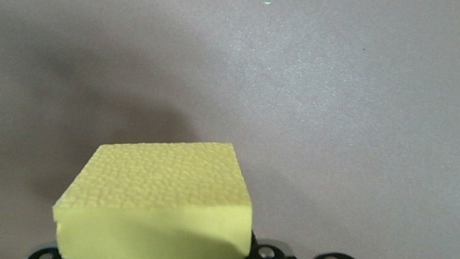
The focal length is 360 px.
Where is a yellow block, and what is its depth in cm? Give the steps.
Location: (153, 217)
Edge pixels: (57, 225), (250, 225)
Apparent span = 250 − 57 = 193 px
Actual span ≈ 5.8 cm
Distance from the camera = focal length × actual span ÷ apparent span = 360 × 5.8 ÷ 193 = 10.8 cm
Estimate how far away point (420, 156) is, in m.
0.218
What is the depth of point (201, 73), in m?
0.213
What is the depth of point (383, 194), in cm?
22.0
